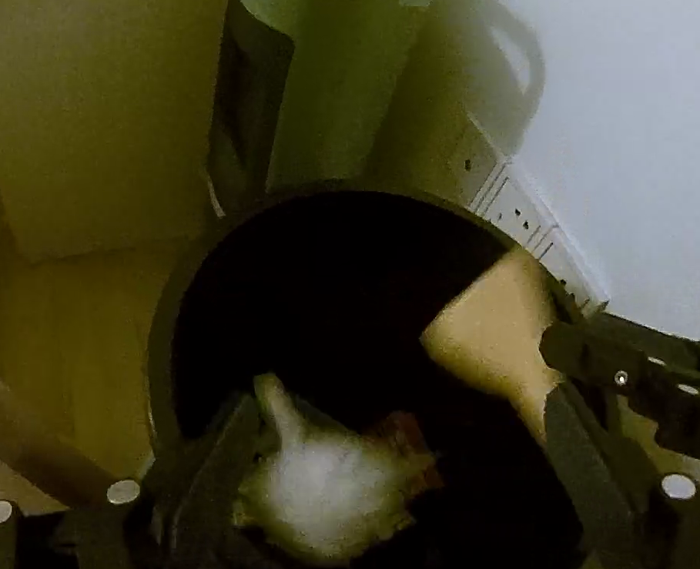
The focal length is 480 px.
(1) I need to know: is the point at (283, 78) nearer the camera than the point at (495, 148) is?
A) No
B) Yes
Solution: B) Yes
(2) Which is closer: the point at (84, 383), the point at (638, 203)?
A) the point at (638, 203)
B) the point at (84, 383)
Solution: A) the point at (638, 203)
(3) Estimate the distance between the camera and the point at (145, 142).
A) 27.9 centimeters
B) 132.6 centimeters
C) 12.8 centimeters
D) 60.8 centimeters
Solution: D) 60.8 centimeters
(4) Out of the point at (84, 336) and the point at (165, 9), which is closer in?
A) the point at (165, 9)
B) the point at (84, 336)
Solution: A) the point at (165, 9)
